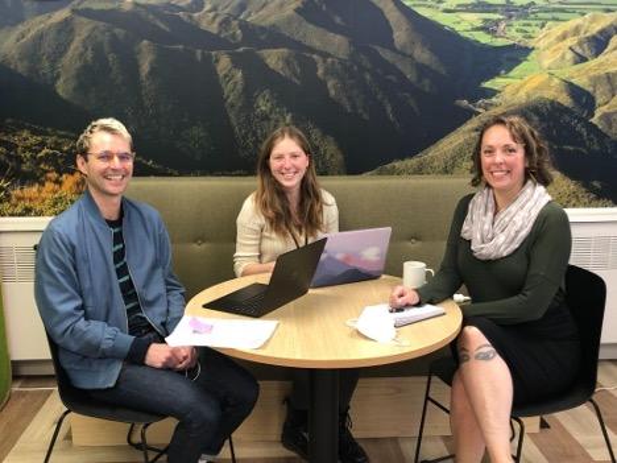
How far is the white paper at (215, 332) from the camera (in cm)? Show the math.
Opposite edges: (173, 330), (271, 336)
Physical span ~ 27.2 cm
Span in pixels = sqrt((271 - 173)**2 + (336 - 330)**2) = 98 px
Focal length ~ 600 px
Depth = focal length * physical span / span in pixels = 600 * 27.2 / 98 = 166.5 cm
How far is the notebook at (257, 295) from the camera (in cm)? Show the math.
Opposite edges: (215, 310), (327, 239)
Physical span ~ 41.1 cm
Span in pixels = sqrt((327 - 215)**2 + (310 - 239)**2) = 133 px
Depth = focal length * physical span / span in pixels = 600 * 41.1 / 133 = 185.4 cm
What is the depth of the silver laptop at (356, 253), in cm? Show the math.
Opposite edges: (311, 287), (391, 228)
Physical span ~ 34.6 cm
Span in pixels = sqrt((391 - 311)**2 + (287 - 228)**2) = 99 px
Depth = focal length * physical span / span in pixels = 600 * 34.6 / 99 = 209.7 cm
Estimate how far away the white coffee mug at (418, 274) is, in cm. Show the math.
Opposite edges: (402, 273), (434, 273)
Physical span ~ 11.1 cm
Span in pixels = 434 - 402 = 32 px
Depth = focal length * physical span / span in pixels = 600 * 11.1 / 32 = 208.1 cm
